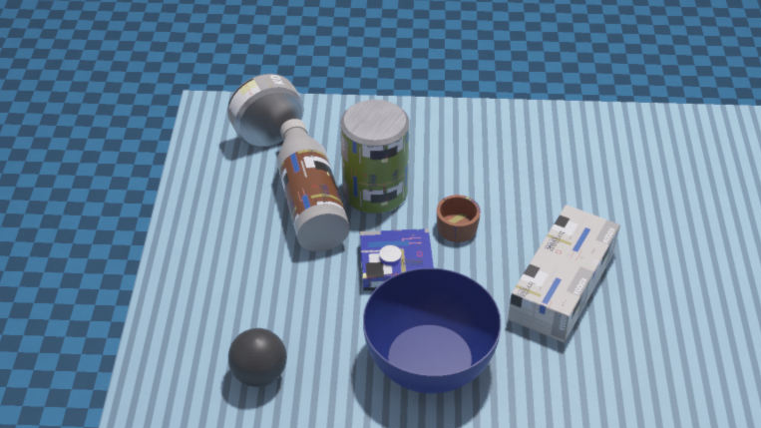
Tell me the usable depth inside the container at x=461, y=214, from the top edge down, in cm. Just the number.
2.3
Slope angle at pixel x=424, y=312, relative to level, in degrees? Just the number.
53
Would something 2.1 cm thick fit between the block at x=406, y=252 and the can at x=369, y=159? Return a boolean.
True
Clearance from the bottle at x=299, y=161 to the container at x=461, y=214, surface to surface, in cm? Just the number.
9.7
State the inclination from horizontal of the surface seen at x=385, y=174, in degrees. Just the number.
90
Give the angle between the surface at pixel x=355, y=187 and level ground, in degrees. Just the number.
90
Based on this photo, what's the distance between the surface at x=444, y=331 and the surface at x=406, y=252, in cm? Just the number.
10.0
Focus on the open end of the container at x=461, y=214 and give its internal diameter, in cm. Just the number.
4.0
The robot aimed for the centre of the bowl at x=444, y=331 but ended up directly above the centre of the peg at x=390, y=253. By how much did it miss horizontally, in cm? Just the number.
12.3
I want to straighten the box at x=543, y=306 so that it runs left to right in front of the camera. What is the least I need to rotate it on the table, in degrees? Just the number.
61
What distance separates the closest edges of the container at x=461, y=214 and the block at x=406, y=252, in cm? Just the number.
1.5
